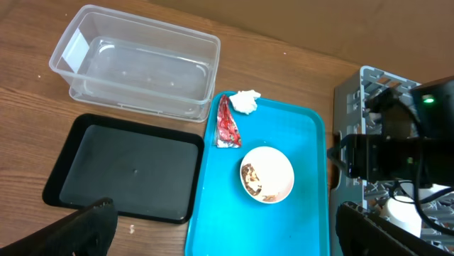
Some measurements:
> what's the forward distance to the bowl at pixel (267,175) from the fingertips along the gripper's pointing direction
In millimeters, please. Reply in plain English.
The approach depth from the fingertips to the bowl at pixel (267,175) is about 348 millimeters.
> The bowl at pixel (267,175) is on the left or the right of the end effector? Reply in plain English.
To reach the bowl at pixel (267,175), the hand has to go right.
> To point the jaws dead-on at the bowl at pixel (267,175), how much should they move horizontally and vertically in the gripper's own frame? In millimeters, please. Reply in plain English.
To center the bowl at pixel (267,175) on the tool axis, the gripper moves 88 millimeters to the right and 248 millimeters down.
